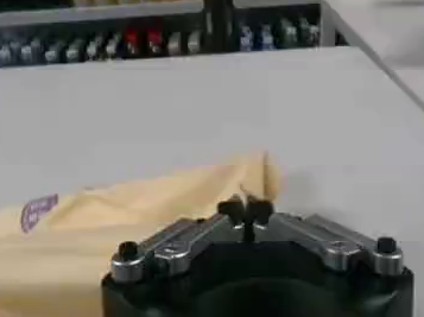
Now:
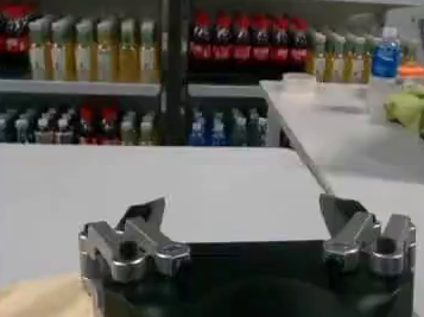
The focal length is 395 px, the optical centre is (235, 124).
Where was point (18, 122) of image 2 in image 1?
[68, 52]
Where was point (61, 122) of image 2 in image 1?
[108, 49]
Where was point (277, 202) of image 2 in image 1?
[346, 100]
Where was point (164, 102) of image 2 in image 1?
[209, 21]
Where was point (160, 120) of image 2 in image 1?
[207, 39]
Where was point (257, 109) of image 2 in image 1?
[306, 19]
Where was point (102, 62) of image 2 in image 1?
out of view
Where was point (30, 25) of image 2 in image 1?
out of view
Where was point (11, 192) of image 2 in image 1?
[68, 108]
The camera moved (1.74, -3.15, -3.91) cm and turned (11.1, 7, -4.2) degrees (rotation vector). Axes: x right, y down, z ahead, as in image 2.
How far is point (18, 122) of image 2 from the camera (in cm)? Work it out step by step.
Match in image 1: (68, 52)
Lens distortion: small
Corrected for the turn = (68, 52) rotated by (-11.1, -7, 4.2) degrees = (15, 113)
Disparity in y = 113 - 122 = -9 px, too small to triangulate
Estimated depth ≈ 135.8 cm
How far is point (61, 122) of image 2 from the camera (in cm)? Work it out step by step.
Match in image 1: (108, 49)
Lens distortion: small
Corrected for the turn = (108, 49) rotated by (-11.1, -7, 4.2) degrees = (59, 114)
Disparity in y = 114 - 122 = -8 px, too small to triangulate
Estimated depth ≈ 138.0 cm
